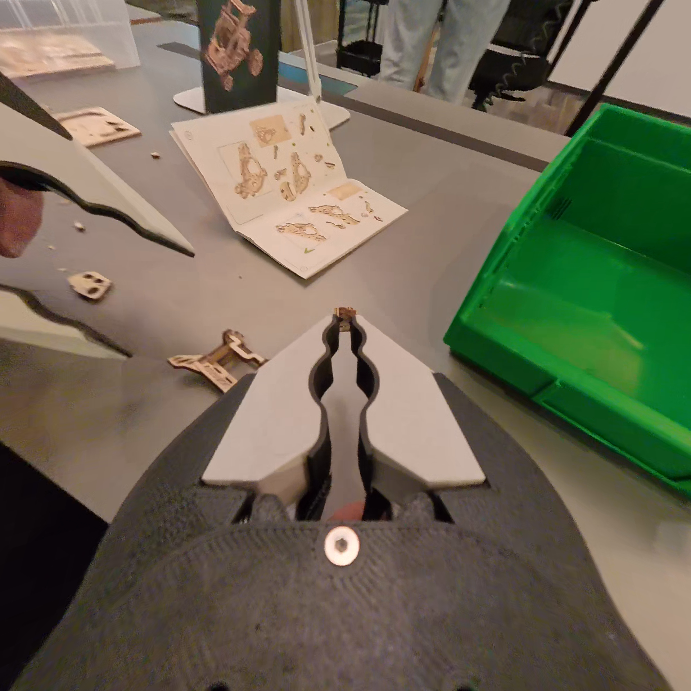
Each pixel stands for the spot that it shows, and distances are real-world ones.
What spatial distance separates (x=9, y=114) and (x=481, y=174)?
444 mm

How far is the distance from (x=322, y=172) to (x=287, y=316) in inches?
7.81

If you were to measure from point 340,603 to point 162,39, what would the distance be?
3.069ft

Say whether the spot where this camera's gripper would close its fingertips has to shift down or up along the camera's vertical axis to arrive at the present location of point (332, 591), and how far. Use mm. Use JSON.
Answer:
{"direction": "down", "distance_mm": 52}

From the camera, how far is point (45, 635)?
0.19m

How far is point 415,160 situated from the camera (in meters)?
0.40

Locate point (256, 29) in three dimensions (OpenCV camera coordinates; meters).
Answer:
(-0.089, -0.315, 0.289)

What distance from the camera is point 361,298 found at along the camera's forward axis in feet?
0.79

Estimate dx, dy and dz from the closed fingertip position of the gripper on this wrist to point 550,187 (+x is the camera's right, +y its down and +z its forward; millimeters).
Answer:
(155, -105, 67)

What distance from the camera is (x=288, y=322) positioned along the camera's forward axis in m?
0.22

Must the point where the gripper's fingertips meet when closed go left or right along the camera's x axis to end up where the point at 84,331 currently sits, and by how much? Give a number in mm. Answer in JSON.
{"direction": "left", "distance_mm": 126}

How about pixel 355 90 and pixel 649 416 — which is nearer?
pixel 649 416

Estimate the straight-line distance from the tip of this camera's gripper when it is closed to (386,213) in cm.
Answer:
20.9

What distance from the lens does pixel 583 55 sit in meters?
2.94

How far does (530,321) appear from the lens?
243 mm

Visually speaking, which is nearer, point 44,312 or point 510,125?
point 44,312

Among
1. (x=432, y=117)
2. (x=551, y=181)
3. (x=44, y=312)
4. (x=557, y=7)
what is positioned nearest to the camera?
(x=44, y=312)

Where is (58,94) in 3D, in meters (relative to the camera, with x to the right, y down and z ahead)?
(-0.393, -0.343, 0.396)

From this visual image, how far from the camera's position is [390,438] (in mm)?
73

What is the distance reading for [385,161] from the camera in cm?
38.7

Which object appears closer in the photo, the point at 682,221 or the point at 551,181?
the point at 551,181

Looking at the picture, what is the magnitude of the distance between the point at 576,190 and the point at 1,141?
17.58 inches

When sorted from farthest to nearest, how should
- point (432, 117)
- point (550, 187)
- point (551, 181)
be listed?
point (432, 117), point (550, 187), point (551, 181)

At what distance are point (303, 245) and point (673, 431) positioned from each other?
0.879 feet

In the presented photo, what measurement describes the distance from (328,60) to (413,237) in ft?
12.85

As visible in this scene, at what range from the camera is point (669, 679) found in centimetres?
12.9

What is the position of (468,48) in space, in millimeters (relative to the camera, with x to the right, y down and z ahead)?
(419, -1014, 989)
